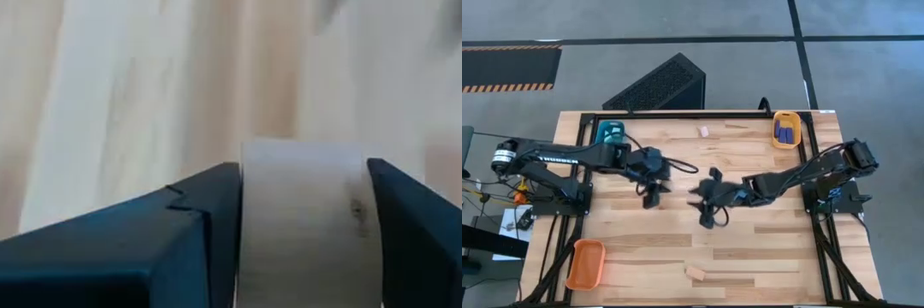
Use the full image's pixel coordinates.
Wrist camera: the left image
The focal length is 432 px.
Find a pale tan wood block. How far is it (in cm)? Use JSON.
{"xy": [305, 238], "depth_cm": 8.8}
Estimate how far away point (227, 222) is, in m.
0.081
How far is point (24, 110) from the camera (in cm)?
29.0
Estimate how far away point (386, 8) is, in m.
0.342
